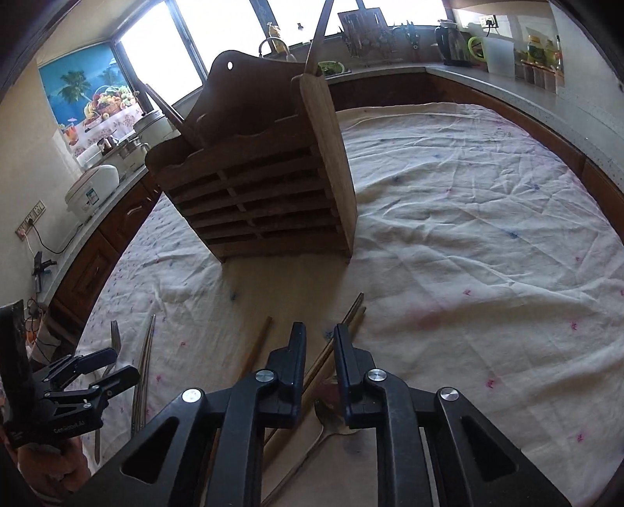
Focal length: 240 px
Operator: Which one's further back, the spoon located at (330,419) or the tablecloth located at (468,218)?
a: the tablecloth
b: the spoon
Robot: a
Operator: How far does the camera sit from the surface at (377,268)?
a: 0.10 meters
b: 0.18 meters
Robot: b
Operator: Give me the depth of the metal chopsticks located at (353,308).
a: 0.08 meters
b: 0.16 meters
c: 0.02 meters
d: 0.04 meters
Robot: b
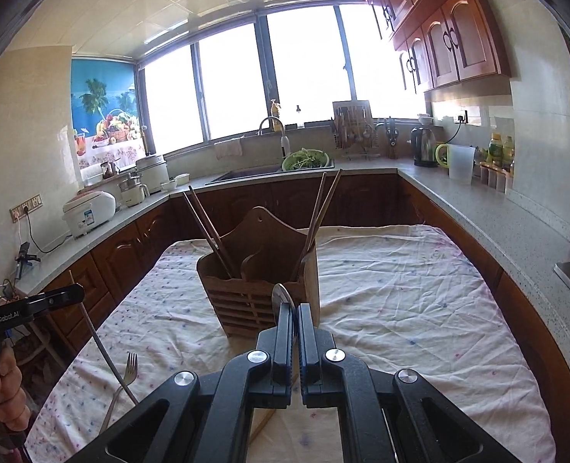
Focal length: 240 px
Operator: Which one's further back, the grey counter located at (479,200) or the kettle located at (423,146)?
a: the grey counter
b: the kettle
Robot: b
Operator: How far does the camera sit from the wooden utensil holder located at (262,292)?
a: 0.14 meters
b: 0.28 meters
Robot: b
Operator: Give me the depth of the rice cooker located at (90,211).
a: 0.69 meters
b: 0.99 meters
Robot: b
